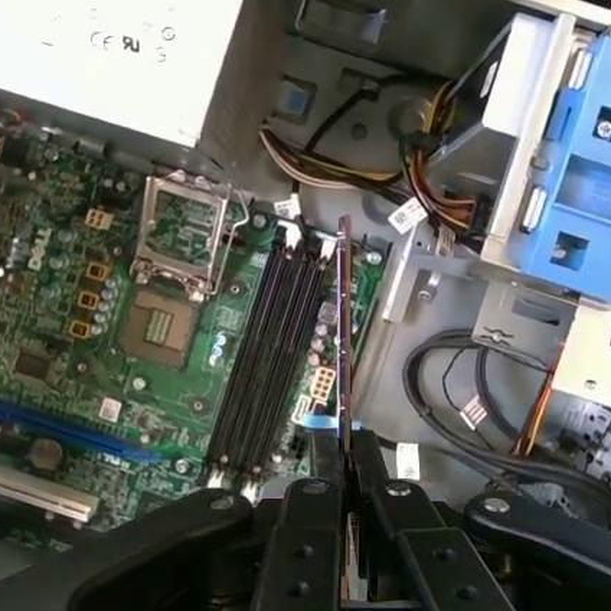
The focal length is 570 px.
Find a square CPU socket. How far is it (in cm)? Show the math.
Location: (157, 330)
Endpoints: (126, 320), (191, 337)
Apparent size = √((191 − 126)² + (337 − 320)²) = 67 px
Actual size ≈ 4.1 cm
Depth = focal length × actual size ÷ apparent size = 570 × 4.1 ÷ 67 = 34.9 cm
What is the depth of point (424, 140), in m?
0.28
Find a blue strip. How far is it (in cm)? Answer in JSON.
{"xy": [68, 434], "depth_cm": 34.1}
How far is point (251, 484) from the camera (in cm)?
33.4
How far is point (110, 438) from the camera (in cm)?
34.3
